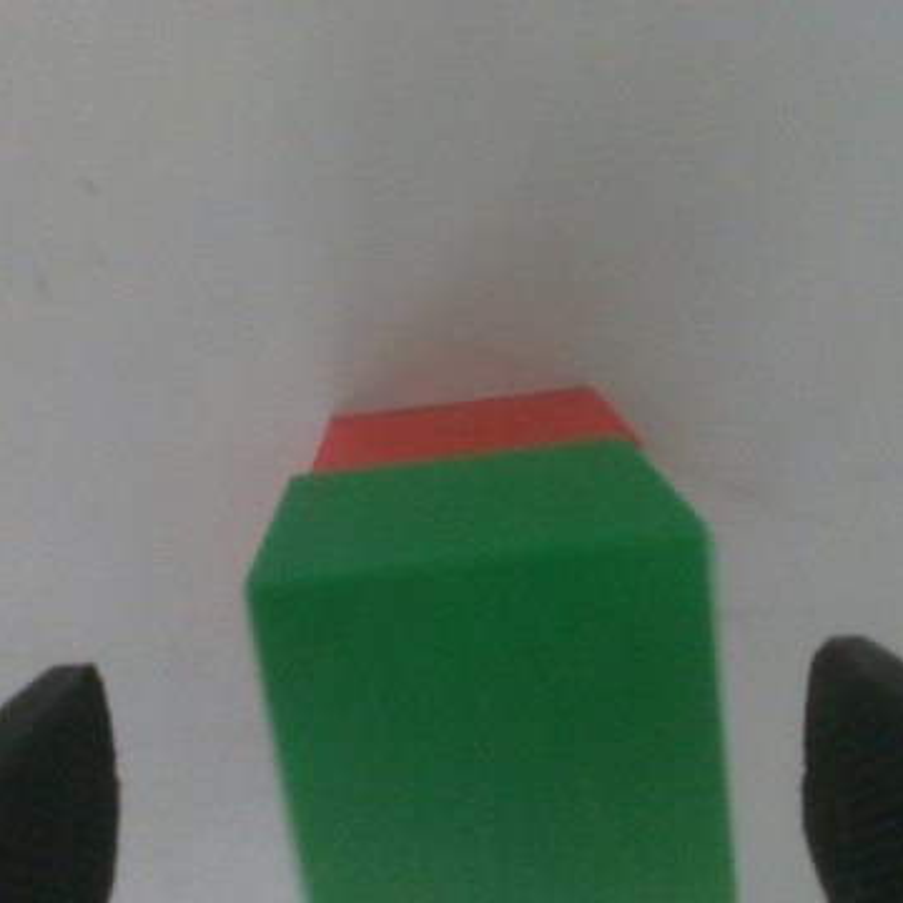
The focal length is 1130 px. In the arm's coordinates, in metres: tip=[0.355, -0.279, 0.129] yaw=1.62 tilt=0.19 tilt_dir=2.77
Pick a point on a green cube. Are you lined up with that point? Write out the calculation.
Green cube: pixel (495, 678)
Where the gripper would land: (466, 731)
Offset right in the picture ≈ 0.003 m
Offset up in the picture ≈ 0.006 m
Picture right, in the arm's axes = (cos(yaw), sin(yaw)) = (cos(1.62), sin(1.62)) = (-0.049, 0.999)
Picture up, in the arm's axes = (-sin(yaw), cos(yaw)) = (-0.999, -0.049)
Move = offset right × picture right + offset up × picture up = 0.003 × (-0.049, 0.999) + 0.006 × (-0.999, -0.049) = (-0.006, 0.003) m
Target = tip + move = (0.355, -0.279) + (-0.006, 0.003) = (0.349, -0.276) m
Length of the move = √((-0.006)² + 0.003²) = 0.007 m
Lined up (within 0.02 m)? 0.007 < 0.02, so yes
